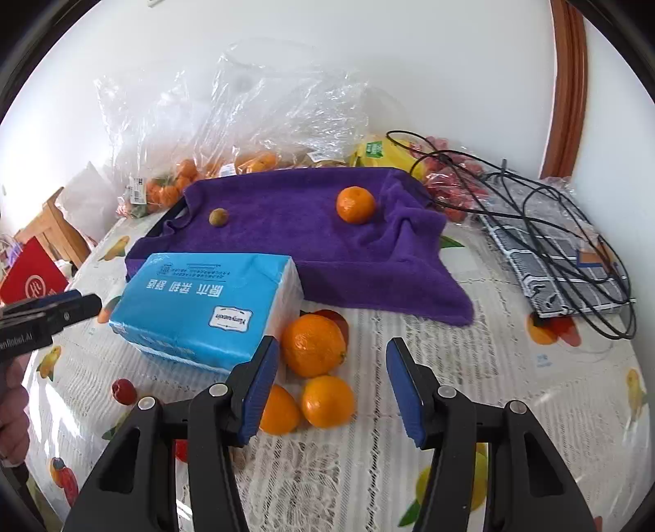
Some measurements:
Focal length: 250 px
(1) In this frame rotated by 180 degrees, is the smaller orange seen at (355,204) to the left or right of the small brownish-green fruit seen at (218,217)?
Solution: left
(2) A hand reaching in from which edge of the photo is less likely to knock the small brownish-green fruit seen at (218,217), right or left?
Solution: right
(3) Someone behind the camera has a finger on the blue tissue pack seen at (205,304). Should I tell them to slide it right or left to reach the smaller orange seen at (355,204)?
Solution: right
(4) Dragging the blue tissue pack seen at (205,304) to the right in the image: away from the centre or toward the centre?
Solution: toward the centre
